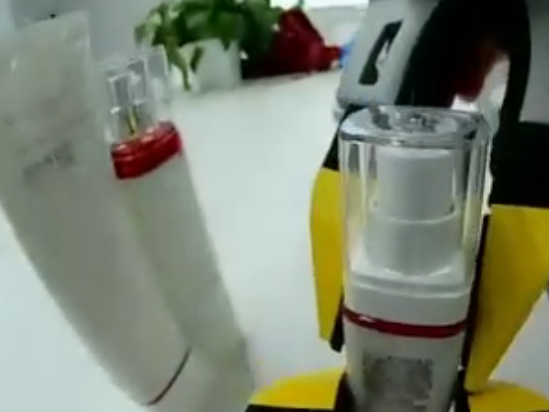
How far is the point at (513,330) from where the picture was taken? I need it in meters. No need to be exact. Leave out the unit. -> 0.07
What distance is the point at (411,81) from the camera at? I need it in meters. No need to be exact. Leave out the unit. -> 0.11
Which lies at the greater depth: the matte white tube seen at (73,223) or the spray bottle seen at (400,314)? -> matte white tube
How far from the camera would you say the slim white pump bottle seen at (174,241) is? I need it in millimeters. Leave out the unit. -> 175
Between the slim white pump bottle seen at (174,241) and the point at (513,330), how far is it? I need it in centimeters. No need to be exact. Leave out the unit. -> 14
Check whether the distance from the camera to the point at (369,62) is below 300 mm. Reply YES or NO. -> YES
